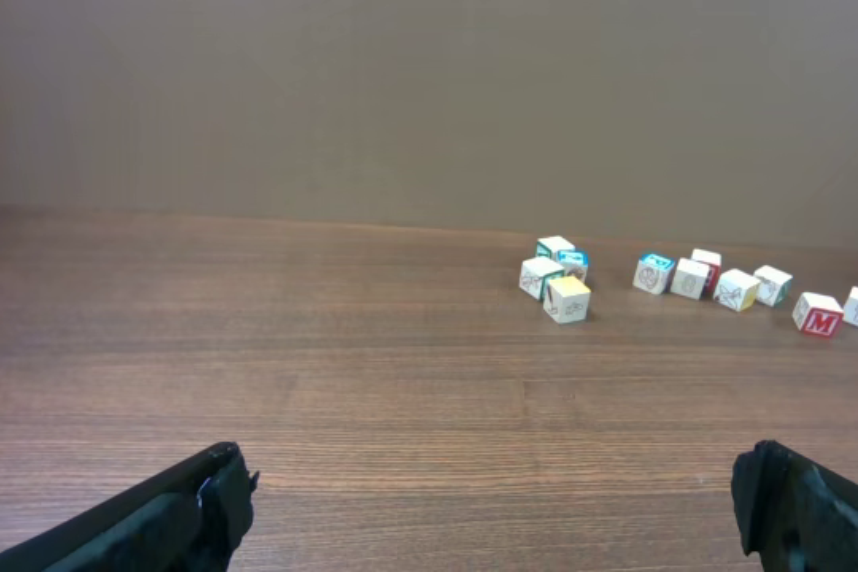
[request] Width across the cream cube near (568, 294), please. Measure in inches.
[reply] 1.6
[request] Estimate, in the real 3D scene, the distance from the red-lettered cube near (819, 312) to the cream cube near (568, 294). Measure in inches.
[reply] 9.7
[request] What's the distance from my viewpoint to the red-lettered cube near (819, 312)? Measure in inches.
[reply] 19.3
